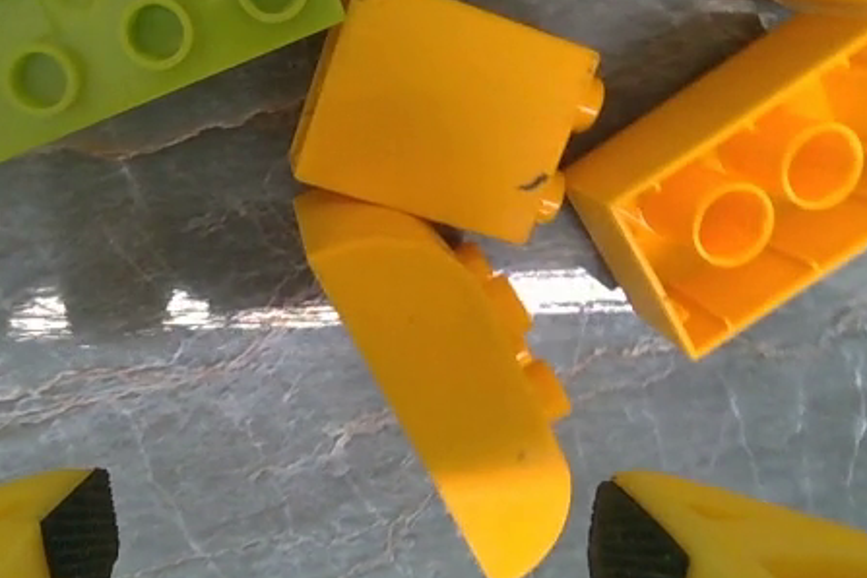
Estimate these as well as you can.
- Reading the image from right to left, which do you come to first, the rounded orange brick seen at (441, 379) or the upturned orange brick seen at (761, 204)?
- the upturned orange brick
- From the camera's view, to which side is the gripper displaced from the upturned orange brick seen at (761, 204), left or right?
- left
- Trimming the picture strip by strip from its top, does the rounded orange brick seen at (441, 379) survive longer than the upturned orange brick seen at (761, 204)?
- yes
